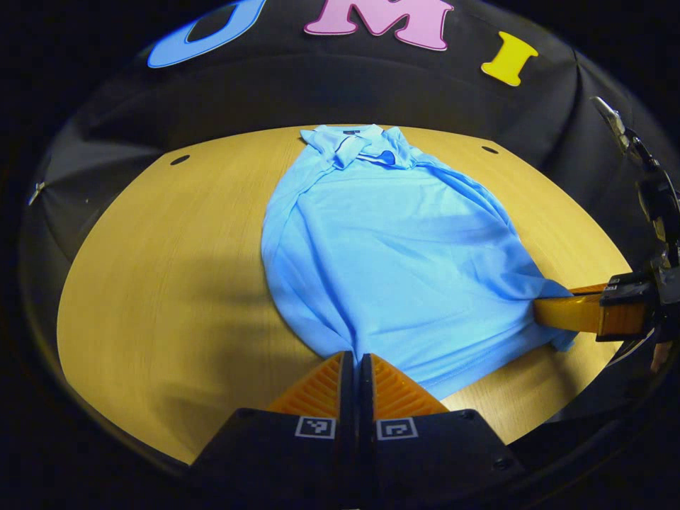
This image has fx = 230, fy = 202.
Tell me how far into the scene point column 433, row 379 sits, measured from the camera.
0.126 metres
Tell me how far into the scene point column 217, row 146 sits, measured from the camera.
0.426 metres
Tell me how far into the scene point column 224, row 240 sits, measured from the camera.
0.209 metres
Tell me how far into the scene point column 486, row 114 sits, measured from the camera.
0.462 metres
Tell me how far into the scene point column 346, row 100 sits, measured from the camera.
0.447 metres
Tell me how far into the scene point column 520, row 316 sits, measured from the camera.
0.150 metres
